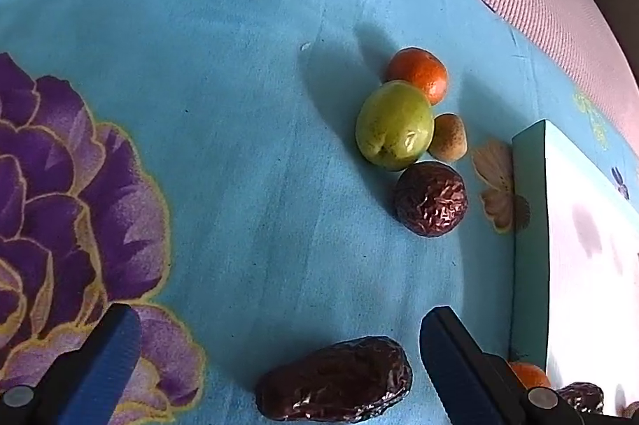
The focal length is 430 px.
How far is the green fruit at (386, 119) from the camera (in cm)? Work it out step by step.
Real size: about 3.5 cm
Edge pixels: (366, 100), (422, 152)
Size in the image = sqrt((422 - 366)^2 + (152 - 100)^2) = 76 px
Depth = focal length * real size / size in the image = 430 * 3.5 / 76 = 19.8 cm
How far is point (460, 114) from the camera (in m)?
0.258
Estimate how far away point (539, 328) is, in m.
0.185
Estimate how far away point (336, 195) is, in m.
0.187
